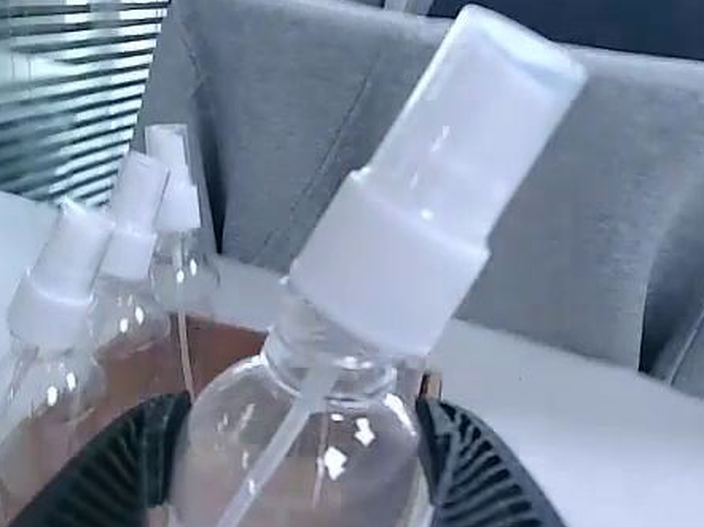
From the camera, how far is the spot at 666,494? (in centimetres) Roughly 35.7 centimetres from the viewpoint.
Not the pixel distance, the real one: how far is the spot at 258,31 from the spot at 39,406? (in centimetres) Somewhere around 34.4 centimetres.
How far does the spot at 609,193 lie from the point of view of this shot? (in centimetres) Estimated at 41.6 centimetres.
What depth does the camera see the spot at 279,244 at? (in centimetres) It's about 53.4 centimetres away.
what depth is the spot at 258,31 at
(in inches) About 19.4 inches.
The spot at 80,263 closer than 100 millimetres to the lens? no
